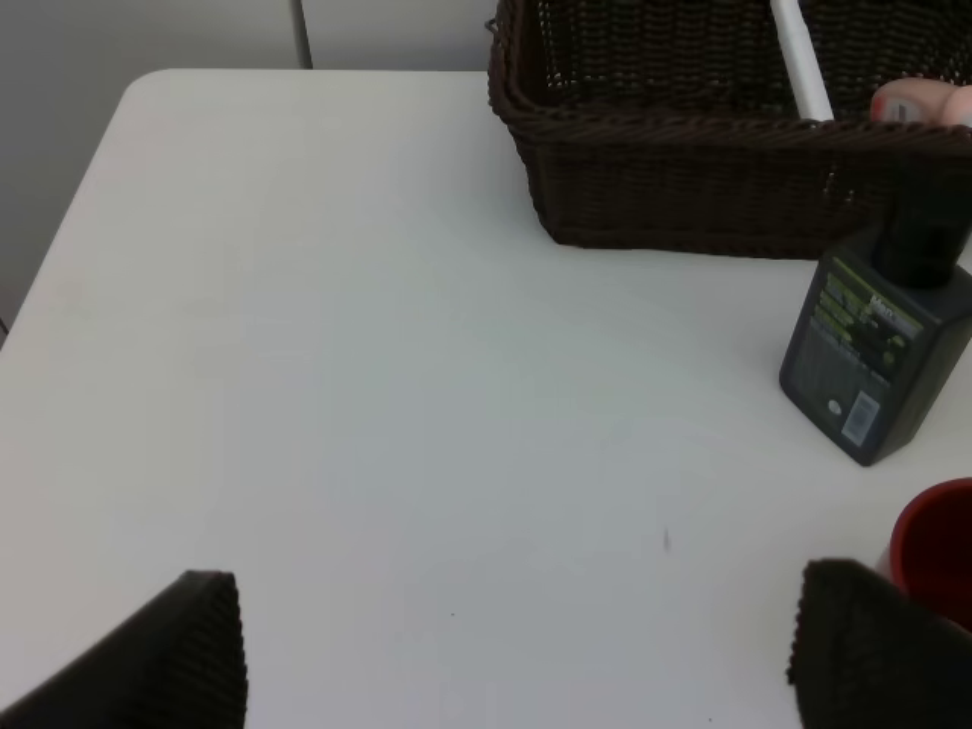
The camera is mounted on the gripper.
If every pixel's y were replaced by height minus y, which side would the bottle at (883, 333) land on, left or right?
right

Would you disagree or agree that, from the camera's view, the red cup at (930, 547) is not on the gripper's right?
disagree

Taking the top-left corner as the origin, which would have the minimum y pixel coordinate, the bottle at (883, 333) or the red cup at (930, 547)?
the bottle

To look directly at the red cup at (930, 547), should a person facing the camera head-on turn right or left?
left

